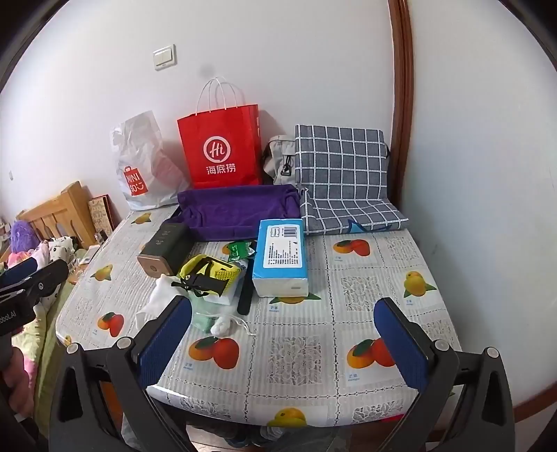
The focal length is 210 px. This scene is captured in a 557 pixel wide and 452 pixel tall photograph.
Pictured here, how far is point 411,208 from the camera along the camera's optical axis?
65.7 centimetres

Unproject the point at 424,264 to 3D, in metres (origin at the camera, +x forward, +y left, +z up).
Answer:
(0.402, -0.317, -0.062)

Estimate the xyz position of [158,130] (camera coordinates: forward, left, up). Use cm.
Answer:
(51.8, 38.2, 32.5)

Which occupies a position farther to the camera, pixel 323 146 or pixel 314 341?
pixel 323 146

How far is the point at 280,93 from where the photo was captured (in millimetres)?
584

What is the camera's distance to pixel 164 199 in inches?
24.38

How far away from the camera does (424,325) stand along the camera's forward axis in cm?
29.1

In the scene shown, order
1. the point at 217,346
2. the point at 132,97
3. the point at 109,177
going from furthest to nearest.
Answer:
1. the point at 109,177
2. the point at 132,97
3. the point at 217,346

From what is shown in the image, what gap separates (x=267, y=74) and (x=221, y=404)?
820mm

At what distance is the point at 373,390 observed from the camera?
226 mm

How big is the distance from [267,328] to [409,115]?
0.76 m

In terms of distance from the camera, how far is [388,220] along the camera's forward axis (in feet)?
1.57

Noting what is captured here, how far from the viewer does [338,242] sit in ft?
1.53

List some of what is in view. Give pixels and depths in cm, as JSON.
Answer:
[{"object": "tissue pack", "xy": [282, 256], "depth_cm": 36.6}]

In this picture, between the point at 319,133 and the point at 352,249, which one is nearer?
the point at 352,249

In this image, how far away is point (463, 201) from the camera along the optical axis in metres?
0.39

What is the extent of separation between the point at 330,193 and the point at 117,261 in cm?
62.1

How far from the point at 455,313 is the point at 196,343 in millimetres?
607
